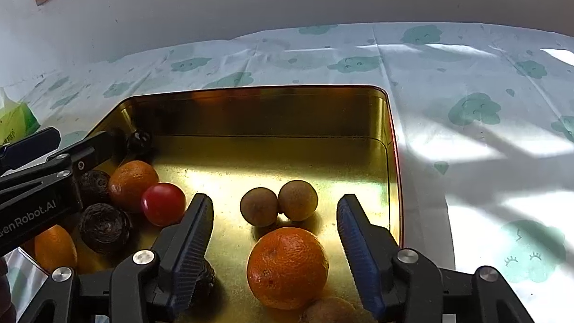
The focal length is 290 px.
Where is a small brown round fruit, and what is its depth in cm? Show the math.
Location: (298, 198)
Endpoints: (283, 213), (312, 186)
Size in the image = sqrt((312 - 283)^2 + (213 - 186)^2) = 40 px
Physical size: about 2.3 cm
Depth = focal length * physical size / size in the image = 290 * 2.3 / 40 = 16.7 cm
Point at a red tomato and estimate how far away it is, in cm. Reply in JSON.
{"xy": [163, 202], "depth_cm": 17.6}
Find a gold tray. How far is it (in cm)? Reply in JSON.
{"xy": [224, 142], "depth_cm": 25.0}
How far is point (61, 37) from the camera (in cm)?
71.7
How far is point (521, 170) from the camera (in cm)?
15.7
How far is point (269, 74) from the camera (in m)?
0.34
